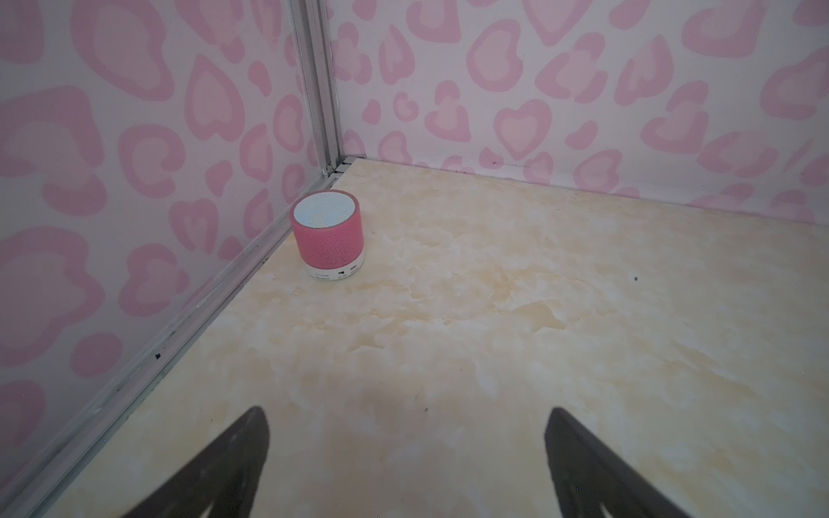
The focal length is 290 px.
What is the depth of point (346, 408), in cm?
19.5
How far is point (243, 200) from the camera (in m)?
0.356
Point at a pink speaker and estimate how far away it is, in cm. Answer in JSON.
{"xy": [328, 238], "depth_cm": 24.3}
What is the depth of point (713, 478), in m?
0.167
